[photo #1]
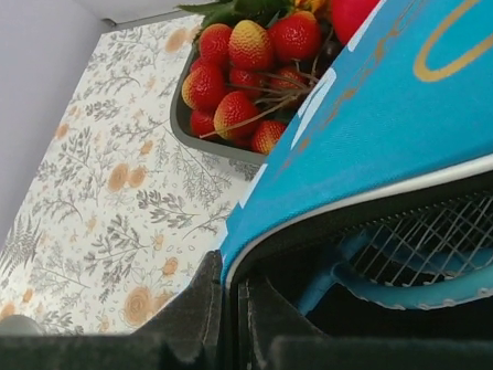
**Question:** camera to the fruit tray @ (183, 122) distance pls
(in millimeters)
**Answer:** 406

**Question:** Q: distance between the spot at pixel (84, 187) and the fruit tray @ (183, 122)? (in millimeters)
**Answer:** 255

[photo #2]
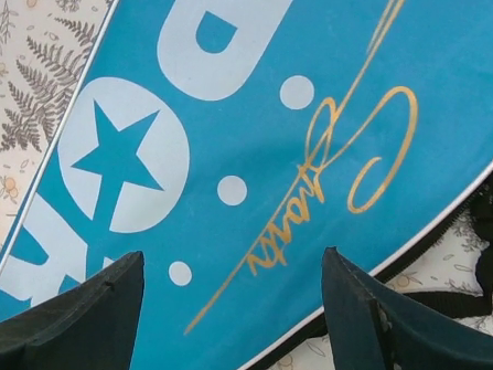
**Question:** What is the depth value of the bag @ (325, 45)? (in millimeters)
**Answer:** 239

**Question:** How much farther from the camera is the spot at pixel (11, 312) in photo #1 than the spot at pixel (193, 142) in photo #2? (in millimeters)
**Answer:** 318

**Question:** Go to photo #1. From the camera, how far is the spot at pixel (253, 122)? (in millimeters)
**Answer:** 354

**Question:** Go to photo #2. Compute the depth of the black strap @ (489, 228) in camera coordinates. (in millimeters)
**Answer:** 236

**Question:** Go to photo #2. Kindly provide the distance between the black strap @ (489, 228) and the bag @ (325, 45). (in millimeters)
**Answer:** 134

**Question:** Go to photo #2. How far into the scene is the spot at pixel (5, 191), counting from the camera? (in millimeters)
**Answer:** 337

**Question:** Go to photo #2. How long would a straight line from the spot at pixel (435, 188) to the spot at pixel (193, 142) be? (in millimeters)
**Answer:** 138

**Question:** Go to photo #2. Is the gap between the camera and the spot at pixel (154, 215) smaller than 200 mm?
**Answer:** no

